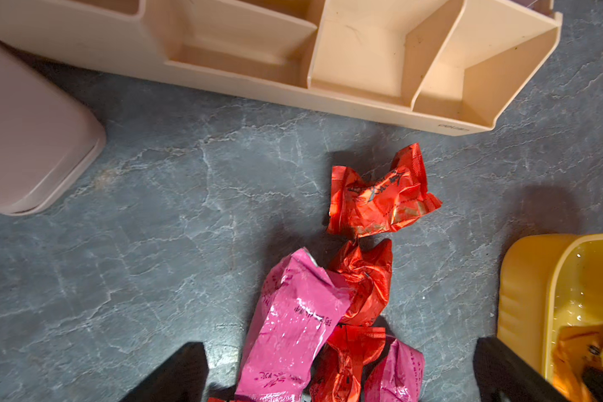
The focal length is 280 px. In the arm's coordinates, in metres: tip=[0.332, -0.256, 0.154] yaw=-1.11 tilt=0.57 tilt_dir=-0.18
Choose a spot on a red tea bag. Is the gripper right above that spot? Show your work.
Red tea bag: at (382, 206)
Spot straight below the gripper: (289, 272)
Error right in the image ~ 0.075 m
Error up in the image ~ 0.038 m
Image right, in the arm's axes = (cos(yaw), sin(yaw)) = (cos(-1.11), sin(-1.11)) = (0.445, -0.896)
Image up, in the arm's axes = (-sin(yaw), cos(yaw)) = (0.896, 0.445)
Move = error right * image right + error up * image up = 0.075 * (0.445, -0.896) + 0.038 * (0.896, 0.445) = (0.067, -0.050) m
Target = tip + move = (0.332, -0.256) + (0.067, -0.050) = (0.399, -0.306) m
Length of the move = sqrt(0.067**2 + (-0.050)**2) = 0.084 m
Lined up (within 0.02 m)? 0.084 >= 0.02, so no
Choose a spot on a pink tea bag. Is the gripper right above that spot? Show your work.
Pink tea bag: at (300, 309)
Spot straight below the gripper: (289, 272)
Error right in the image ~ 0.007 m
Error up in the image ~ -0.022 m
Image right, in the arm's axes = (cos(yaw), sin(yaw)) = (cos(-1.11), sin(-1.11)) = (0.445, -0.896)
Image up, in the arm's axes = (-sin(yaw), cos(yaw)) = (0.896, 0.445)
Move = error right * image right + error up * image up = 0.007 * (0.445, -0.896) + (-0.022) * (0.896, 0.445) = (-0.017, -0.016) m
Target = tip + move = (0.332, -0.256) + (-0.017, -0.016) = (0.315, -0.272) m
Length of the move = sqrt((-0.017)**2 + (-0.016)**2) = 0.023 m
Lined up (within 0.02 m)? 0.023 >= 0.02, so no
